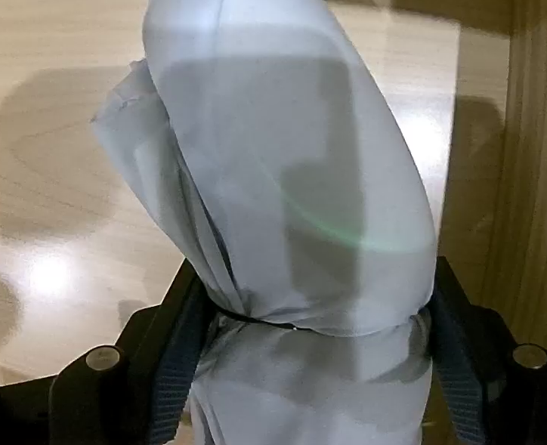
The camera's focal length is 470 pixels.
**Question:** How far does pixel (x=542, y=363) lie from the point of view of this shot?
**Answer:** 73 mm.

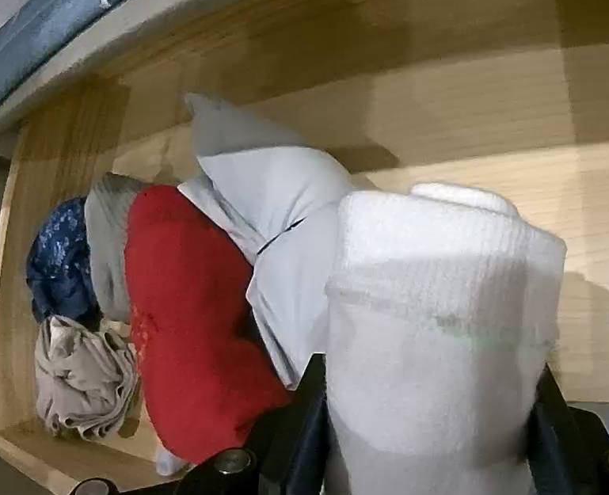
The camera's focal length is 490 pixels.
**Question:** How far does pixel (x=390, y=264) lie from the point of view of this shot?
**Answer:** 88 mm.

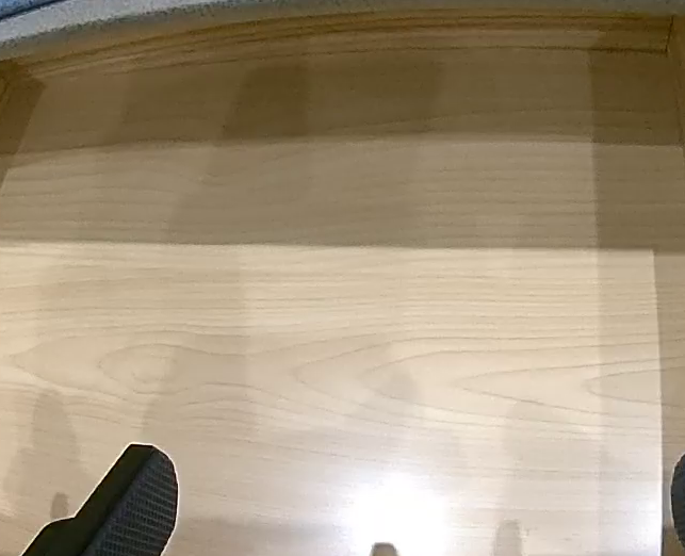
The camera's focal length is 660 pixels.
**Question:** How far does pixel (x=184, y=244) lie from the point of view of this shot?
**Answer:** 298 mm.

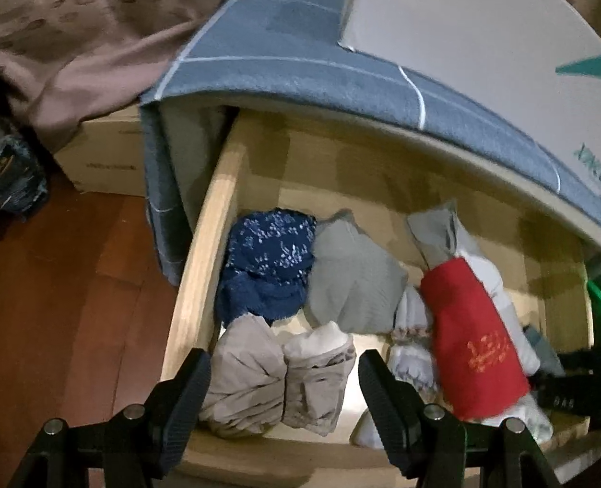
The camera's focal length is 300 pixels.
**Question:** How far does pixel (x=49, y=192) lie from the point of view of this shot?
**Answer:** 539 mm.

